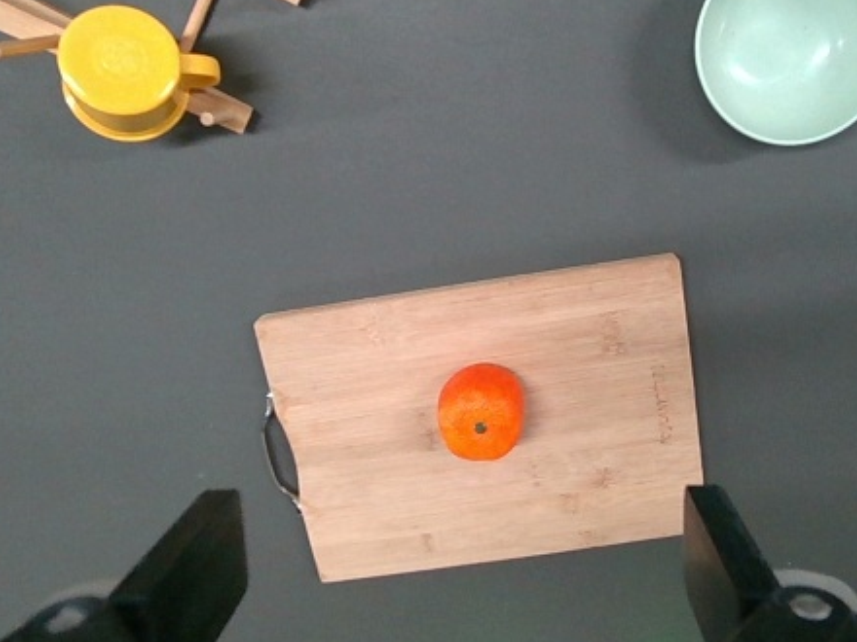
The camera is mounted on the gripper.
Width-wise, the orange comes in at 61 mm.
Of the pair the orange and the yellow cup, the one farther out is the orange.
